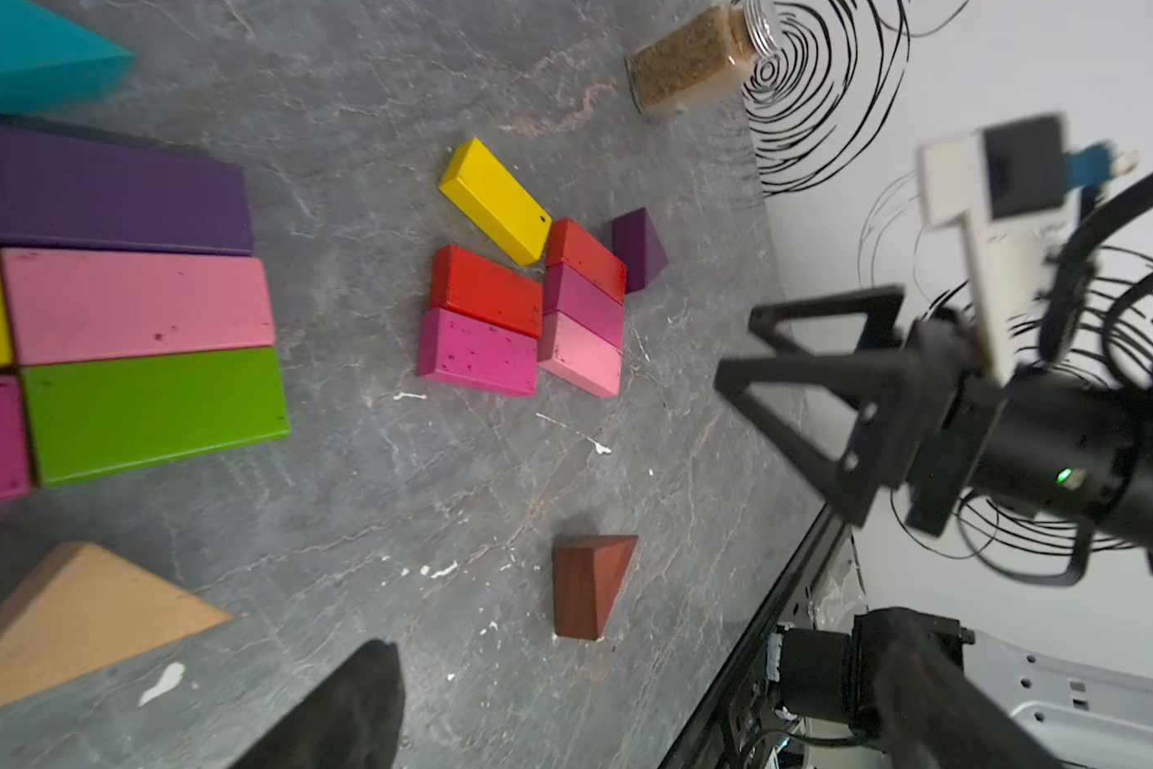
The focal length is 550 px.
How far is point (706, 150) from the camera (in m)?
0.561
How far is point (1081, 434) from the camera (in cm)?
21.3
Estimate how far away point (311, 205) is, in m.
0.223
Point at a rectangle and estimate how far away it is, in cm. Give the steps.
Pixel: (67, 310)
Opposite edges: (133, 251), (142, 357)
Size in the image = sqrt((142 - 133)^2 + (357 - 251)^2) = 106 px
True size: about 2.9 cm
Distance from the camera = focal length * true size / size in the image = 550 * 2.9 / 106 = 15.0 cm
